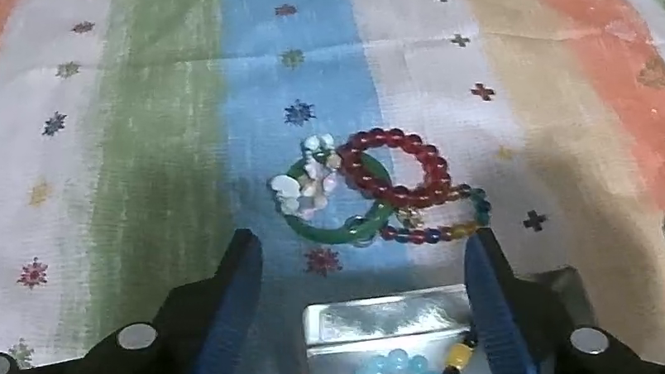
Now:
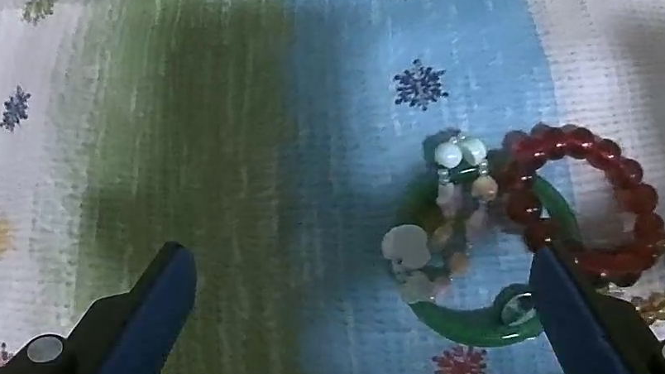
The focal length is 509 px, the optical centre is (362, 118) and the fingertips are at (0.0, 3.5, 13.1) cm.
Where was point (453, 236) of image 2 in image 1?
[317, 188]
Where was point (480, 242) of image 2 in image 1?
[333, 192]
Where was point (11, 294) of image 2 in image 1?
[46, 224]
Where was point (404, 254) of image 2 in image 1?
[282, 189]
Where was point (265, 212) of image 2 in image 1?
[208, 177]
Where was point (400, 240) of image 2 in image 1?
[280, 183]
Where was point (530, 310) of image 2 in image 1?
[365, 229]
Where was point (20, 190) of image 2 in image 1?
[57, 166]
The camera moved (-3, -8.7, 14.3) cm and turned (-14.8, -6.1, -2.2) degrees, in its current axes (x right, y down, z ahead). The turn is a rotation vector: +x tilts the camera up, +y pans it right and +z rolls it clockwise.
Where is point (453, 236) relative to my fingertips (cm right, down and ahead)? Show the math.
Same point in image 1: (317, 188)
Lens distortion: small
Corrected for the turn = (317, 188) rotated by (14.8, 6.1, 2.2) degrees = (372, 55)
Parallax in y = 55 - 236 = -181 px
Pixels from centre = 55 - 118 = -63 px
Depth = (focal length · move down - pixels from centre · move ahead) / parallax = (509 · (-8.7) - (-63) · 14.3) / (-181) = (-4428.3 - (-900.9)) / (-181) = -3527.4 / (-181) = 19.5 cm
Right of the camera ≈ 3.6 cm
Down from the camera ≈ 4.7 cm
Offset = (right, down, depth) - fingertips = (3.6, 4.7, 19.5) - (0.0, 3.5, 13.1) = (3.6, 1.2, 6.4) cm
Would the fingertips close on that exact spot? no
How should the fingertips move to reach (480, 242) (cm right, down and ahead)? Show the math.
Same point in image 1: (333, 192)
Lens distortion: small
Corrected for the turn = (333, 192) rotated by (14.8, 6.1, 2.2) degrees = (387, 60)
Parallax in y = 60 - 242 = -182 px
Pixels from centre = 60 - 118 = -58 px
Depth = (focal length · move down - pixels from centre · move ahead) / parallax = (509 · (-8.7) - (-58) · 14.3) / (-182) = (-4428.3 - (-829.4)) / (-182) = -3598.9 / (-182) = 19.8 cm
Right of the camera ≈ 4.8 cm
Down from the camera ≈ 5.0 cm
Offset = (right, down, depth) - fingertips = (4.8, 5.0, 19.8) - (0.0, 3.5, 13.1) = (4.8, 1.5, 6.7) cm
Would the fingertips close on that exact spot? no
